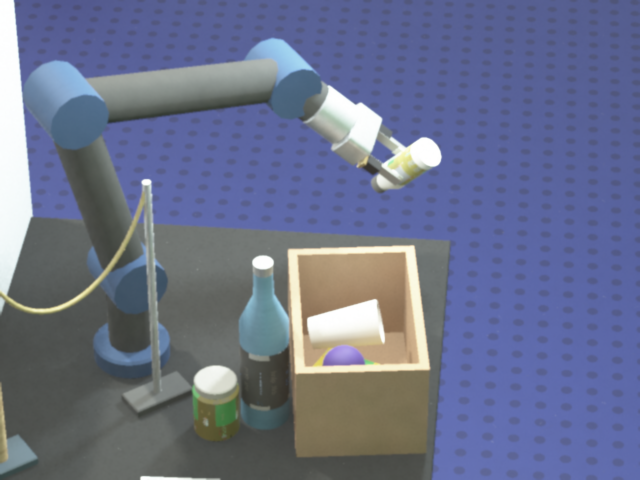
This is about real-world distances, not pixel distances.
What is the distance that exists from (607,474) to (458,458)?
28.8 cm

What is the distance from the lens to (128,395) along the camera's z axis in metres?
3.79

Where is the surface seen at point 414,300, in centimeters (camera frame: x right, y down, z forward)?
(14.6, 9.4, 373.6)

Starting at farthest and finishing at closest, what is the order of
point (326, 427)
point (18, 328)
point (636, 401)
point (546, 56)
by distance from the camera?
1. point (546, 56)
2. point (636, 401)
3. point (18, 328)
4. point (326, 427)

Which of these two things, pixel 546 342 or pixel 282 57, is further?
pixel 546 342

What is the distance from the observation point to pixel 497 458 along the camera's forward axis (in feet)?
15.35

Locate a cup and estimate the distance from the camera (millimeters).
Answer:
(347, 327), 3747 millimeters

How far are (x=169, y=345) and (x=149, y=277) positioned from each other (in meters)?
0.25

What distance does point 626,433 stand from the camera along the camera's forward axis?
4.74 metres

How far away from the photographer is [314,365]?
3.75m

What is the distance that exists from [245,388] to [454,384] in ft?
3.92

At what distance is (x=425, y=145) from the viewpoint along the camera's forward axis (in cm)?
392.5

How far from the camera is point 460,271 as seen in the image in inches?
202.33

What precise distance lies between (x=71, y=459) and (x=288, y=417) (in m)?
0.34

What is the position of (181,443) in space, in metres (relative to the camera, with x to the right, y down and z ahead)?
(-0.214, 0.314, 3.728)

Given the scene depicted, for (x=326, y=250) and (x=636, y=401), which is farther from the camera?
(x=636, y=401)

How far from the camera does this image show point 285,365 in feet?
12.13

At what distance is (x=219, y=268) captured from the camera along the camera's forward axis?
4.07 metres
